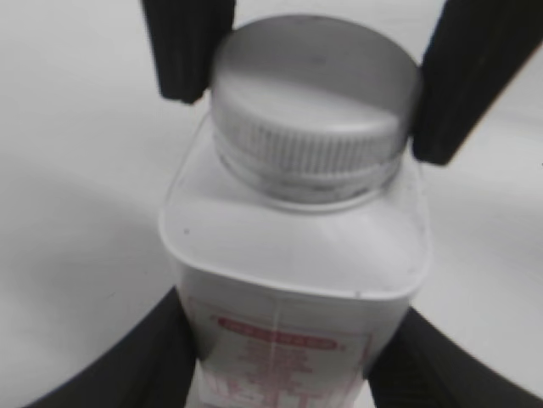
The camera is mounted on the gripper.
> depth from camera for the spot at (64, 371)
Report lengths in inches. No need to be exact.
6 in
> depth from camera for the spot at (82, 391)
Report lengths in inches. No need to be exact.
3 in
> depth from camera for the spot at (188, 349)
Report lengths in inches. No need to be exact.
4 in
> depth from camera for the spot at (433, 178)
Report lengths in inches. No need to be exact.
9 in
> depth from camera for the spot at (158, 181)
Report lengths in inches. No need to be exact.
8 in
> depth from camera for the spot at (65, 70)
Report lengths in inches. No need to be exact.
9 in
